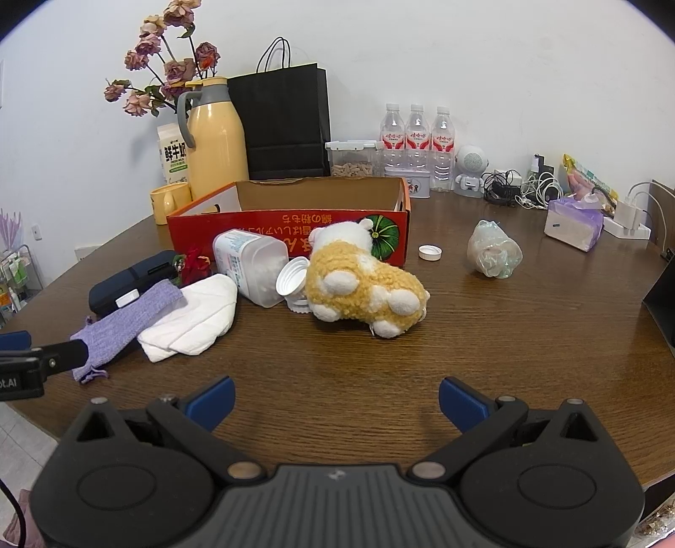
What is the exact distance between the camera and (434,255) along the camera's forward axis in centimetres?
38.1

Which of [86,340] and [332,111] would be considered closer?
[86,340]

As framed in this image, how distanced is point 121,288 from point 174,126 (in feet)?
1.868

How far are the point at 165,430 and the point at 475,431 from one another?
0.080m

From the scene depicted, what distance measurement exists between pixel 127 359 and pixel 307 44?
82.1 cm

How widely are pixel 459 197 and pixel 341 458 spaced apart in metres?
0.693

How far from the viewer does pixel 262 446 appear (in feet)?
0.582

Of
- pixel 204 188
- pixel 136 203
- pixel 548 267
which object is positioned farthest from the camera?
pixel 136 203

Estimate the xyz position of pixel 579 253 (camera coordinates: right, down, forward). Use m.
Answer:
(0.411, -0.087, 0.414)

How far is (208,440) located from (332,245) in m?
0.203

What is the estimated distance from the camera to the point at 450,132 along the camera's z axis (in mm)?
653

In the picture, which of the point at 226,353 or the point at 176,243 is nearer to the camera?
the point at 226,353

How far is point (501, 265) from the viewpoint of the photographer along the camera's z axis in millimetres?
322

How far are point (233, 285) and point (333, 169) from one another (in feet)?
1.571

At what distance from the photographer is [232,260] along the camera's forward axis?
0.294 m

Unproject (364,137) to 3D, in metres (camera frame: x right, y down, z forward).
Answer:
(0.068, -0.434, 0.732)

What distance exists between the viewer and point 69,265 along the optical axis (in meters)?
1.132

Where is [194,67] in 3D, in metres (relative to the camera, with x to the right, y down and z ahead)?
(-0.335, -0.553, 0.518)

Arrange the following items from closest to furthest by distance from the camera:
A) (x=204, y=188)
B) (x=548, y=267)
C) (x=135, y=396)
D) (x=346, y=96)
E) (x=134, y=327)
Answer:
(x=135, y=396), (x=134, y=327), (x=548, y=267), (x=204, y=188), (x=346, y=96)

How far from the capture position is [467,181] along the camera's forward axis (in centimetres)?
70.6

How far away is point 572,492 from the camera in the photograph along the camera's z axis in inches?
1.55

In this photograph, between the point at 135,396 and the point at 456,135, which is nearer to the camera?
the point at 135,396

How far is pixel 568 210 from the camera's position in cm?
42.1
